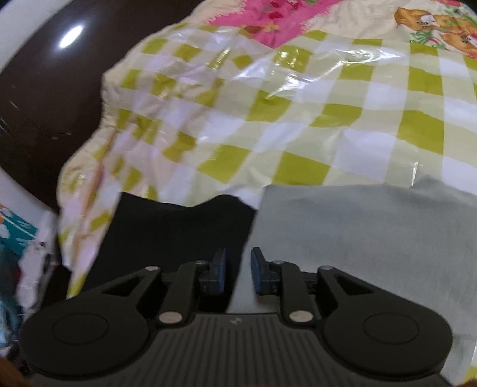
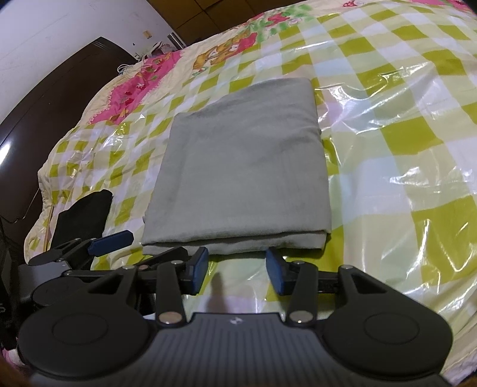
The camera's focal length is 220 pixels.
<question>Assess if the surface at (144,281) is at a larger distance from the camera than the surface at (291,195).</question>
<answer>No.</answer>
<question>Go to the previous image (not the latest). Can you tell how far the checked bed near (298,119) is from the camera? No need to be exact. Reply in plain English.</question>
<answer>I'd say 27 centimetres.</answer>
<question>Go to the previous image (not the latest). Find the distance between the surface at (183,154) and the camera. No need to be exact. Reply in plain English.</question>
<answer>34 centimetres, roughly.</answer>
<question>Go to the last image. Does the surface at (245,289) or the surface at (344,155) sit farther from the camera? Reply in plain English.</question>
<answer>I think the surface at (344,155).</answer>
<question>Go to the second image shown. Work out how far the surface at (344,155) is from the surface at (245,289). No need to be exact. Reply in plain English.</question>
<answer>Estimated: 14 centimetres.</answer>
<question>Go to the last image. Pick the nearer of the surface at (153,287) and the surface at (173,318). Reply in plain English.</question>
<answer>The surface at (173,318) is in front.</answer>
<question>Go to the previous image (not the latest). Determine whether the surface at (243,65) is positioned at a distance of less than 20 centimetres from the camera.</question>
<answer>No.</answer>
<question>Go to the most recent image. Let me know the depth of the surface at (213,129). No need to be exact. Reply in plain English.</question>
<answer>27 centimetres.</answer>
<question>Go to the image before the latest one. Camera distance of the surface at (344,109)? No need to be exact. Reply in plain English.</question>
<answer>Estimated at 24 centimetres.</answer>
